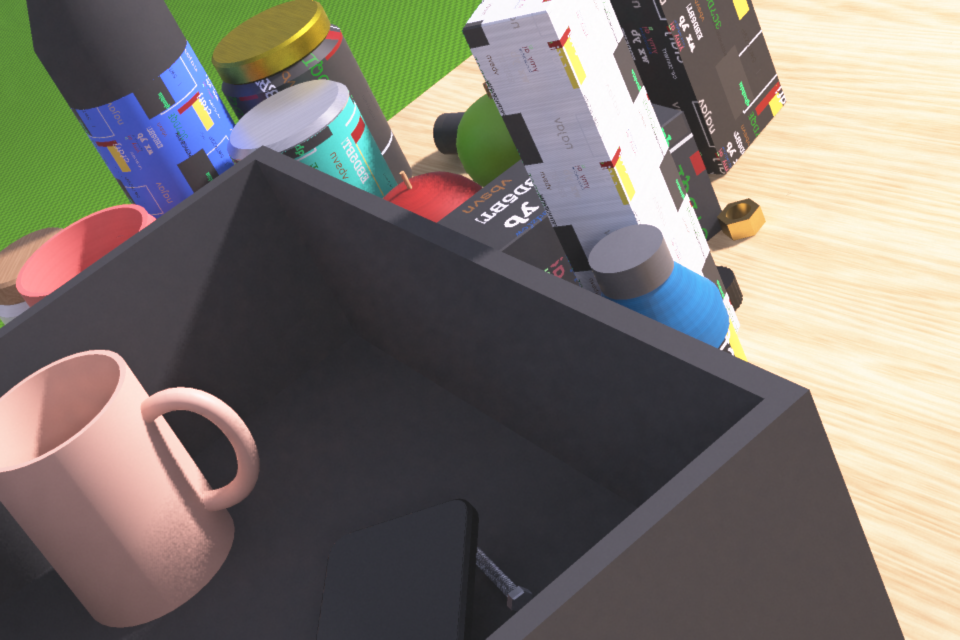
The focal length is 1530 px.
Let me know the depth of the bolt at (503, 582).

24.3 inches.

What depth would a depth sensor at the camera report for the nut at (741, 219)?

29.7 inches.

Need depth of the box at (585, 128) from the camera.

23.5 inches.

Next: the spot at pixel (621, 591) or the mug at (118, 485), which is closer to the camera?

The spot at pixel (621, 591).

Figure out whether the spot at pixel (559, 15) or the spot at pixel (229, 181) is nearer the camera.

The spot at pixel (559, 15).

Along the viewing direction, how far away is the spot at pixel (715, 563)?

18.1 inches.

